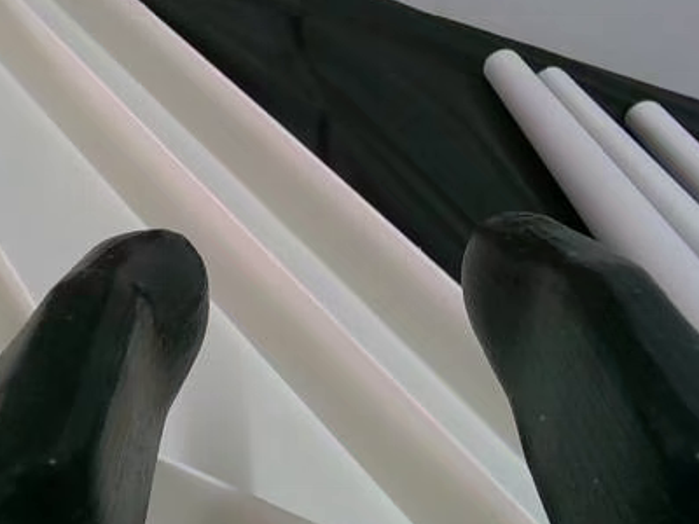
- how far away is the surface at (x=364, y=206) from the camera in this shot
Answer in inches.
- 8.8 inches, roughly.
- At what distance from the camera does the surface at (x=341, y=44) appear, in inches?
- Close to 15.3 inches.
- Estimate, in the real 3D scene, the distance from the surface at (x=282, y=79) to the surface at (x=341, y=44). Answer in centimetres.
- Close to 6.9 centimetres.
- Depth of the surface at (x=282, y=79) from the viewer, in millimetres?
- Estimated at 336 millimetres.
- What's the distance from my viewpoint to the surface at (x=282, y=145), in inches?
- Roughly 9.5 inches.
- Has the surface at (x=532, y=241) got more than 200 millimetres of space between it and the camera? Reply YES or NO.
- NO.
